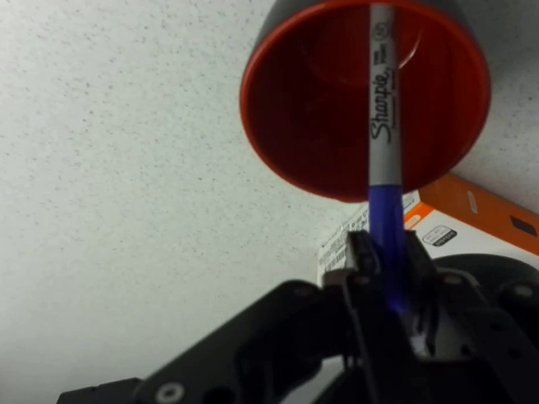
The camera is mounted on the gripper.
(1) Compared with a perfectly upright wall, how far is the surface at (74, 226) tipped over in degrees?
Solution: About 90 degrees
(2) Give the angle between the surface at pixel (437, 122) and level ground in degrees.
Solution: About 84 degrees
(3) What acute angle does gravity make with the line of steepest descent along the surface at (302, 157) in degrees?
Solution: About 2 degrees
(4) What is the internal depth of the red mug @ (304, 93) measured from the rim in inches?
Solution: About 3.1 inches
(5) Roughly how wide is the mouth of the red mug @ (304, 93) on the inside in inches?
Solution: About 3.1 inches
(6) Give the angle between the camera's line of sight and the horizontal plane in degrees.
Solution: About 42 degrees
